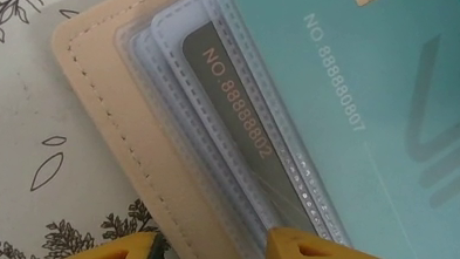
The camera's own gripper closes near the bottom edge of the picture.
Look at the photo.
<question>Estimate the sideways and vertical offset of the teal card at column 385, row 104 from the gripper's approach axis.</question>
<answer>Right 37mm, then up 24mm</answer>
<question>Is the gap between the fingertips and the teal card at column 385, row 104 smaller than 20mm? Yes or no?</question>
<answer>No</answer>
